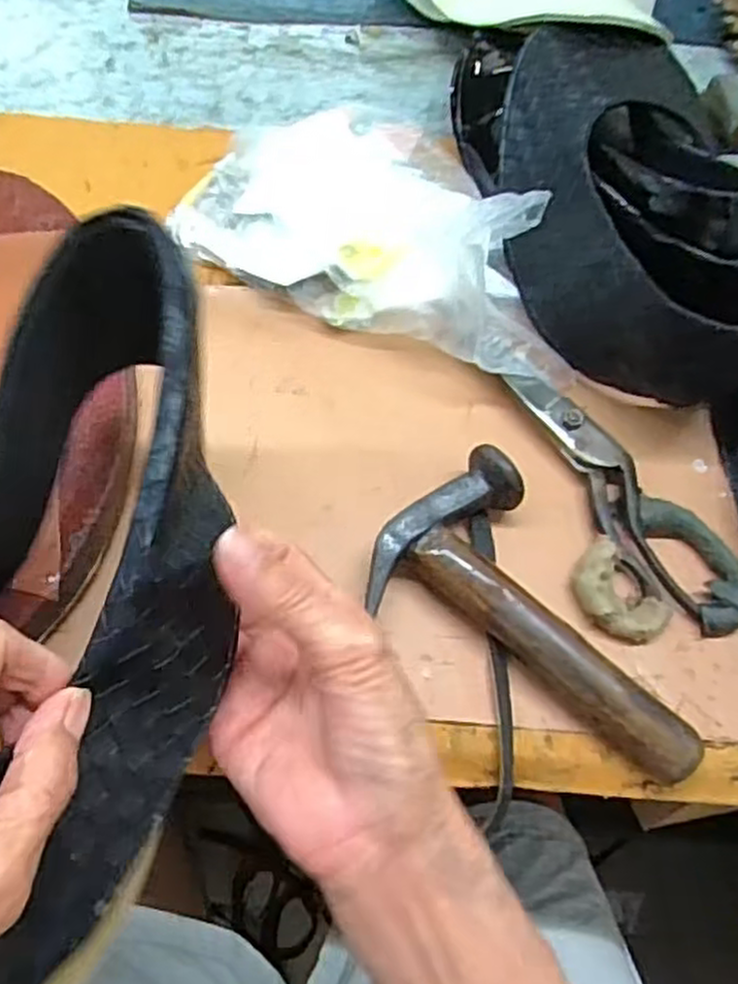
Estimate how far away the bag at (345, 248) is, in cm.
42.6
